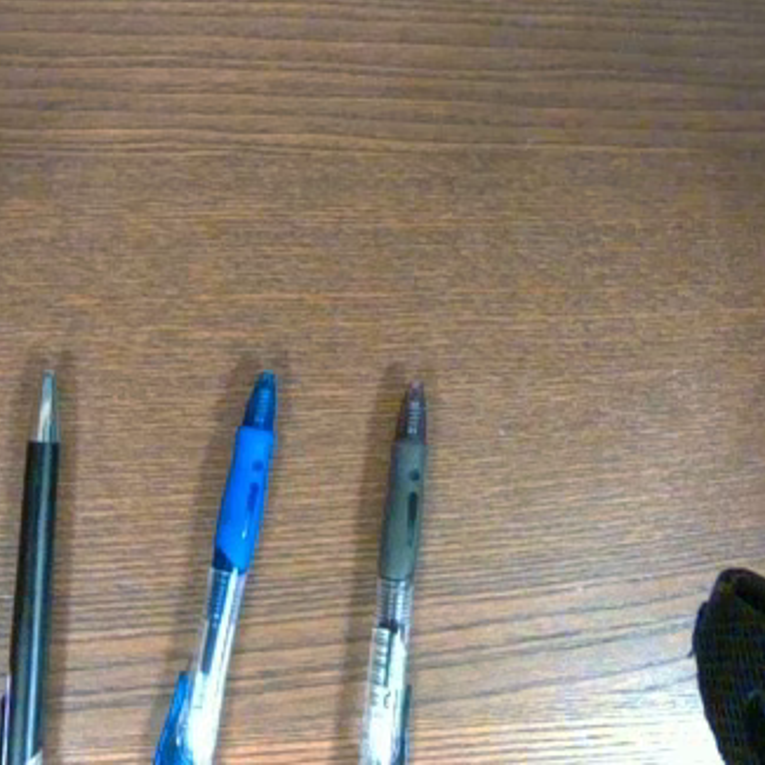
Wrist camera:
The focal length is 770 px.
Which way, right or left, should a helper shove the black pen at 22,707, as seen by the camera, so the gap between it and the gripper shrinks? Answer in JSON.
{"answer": "right"}

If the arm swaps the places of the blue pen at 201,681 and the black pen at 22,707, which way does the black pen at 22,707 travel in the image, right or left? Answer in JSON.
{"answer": "right"}

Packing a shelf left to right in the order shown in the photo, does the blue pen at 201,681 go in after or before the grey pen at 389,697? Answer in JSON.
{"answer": "before"}

